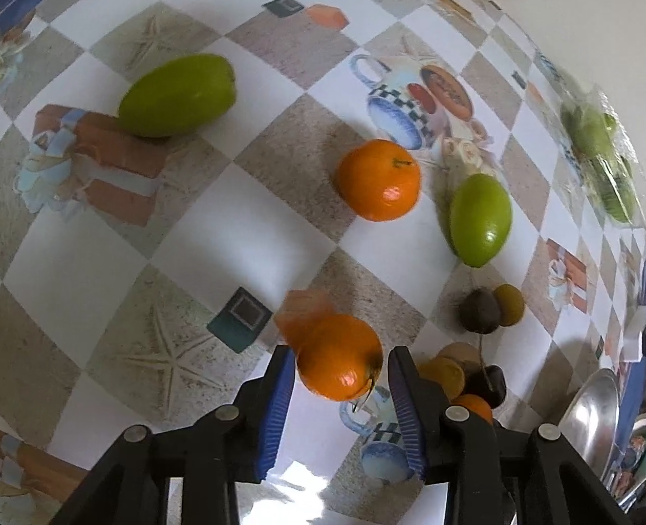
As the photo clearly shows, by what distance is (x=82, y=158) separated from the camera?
0.114m

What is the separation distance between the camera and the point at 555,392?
20.6 cm

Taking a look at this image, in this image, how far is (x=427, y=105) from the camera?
0.185 m

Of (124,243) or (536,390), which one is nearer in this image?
(124,243)

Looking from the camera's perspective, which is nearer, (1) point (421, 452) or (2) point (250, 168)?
(1) point (421, 452)

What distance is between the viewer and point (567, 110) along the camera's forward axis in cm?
28.2

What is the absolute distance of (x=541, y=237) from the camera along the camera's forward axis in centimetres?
21.3

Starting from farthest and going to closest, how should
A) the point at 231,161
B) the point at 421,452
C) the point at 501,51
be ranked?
the point at 501,51 → the point at 231,161 → the point at 421,452

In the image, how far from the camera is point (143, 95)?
0.102m

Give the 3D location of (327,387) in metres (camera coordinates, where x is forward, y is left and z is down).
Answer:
(0.112, -0.002, 0.047)

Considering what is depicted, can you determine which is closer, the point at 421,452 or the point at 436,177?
the point at 421,452

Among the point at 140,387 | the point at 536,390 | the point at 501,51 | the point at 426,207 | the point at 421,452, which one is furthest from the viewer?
the point at 501,51

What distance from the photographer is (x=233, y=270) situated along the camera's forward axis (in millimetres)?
135

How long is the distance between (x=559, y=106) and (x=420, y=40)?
232mm

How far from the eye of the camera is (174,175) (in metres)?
0.130

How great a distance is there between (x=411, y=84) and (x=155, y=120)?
16.2 cm

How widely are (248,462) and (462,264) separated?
0.163 metres

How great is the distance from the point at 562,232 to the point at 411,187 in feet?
0.658

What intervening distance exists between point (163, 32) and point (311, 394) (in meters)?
0.220

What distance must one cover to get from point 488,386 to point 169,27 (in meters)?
0.288

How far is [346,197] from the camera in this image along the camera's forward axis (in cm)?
14.3

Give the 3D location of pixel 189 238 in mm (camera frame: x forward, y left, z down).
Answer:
(130, 59, -11)

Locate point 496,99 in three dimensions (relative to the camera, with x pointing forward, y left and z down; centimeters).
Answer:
(21.6, -14.8, -14.4)
